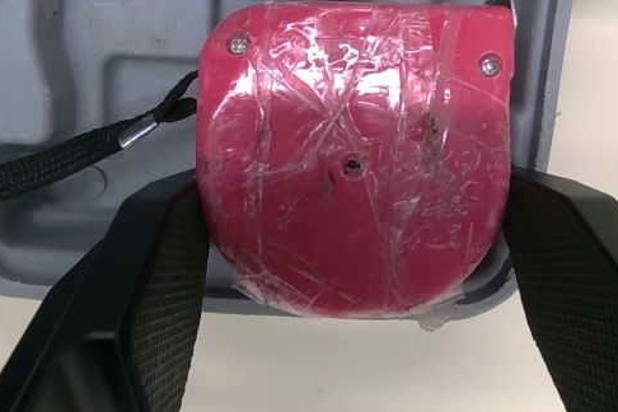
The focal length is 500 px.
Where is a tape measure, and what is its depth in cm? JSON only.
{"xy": [355, 188], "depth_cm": 8.6}
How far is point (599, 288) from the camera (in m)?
0.065
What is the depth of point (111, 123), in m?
0.106
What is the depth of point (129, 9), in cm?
10.0
